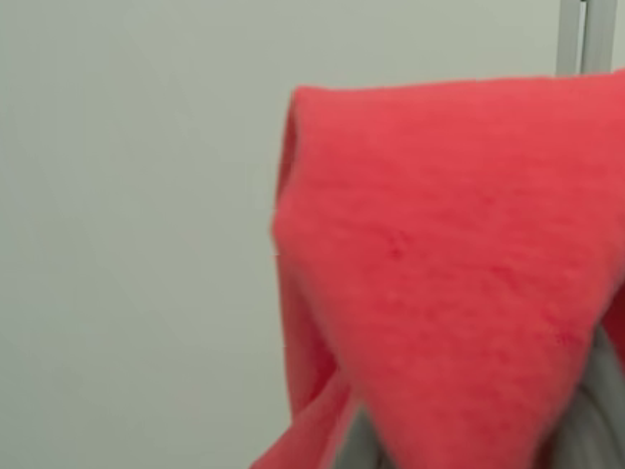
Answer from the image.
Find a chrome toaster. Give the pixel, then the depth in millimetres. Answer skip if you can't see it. skip
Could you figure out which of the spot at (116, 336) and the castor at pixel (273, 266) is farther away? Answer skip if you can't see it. skip
I'd like to know which is nearer the camera: the spot at (165, 159) or the spot at (390, 257). The spot at (390, 257) is nearer.
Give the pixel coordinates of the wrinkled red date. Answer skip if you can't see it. skip
How far are the spot at (562, 297) and the spot at (27, 63) from each other? No need to be exact. 724 mm
Point to the fabric. Answer skip if you can't see it. (505, 250)
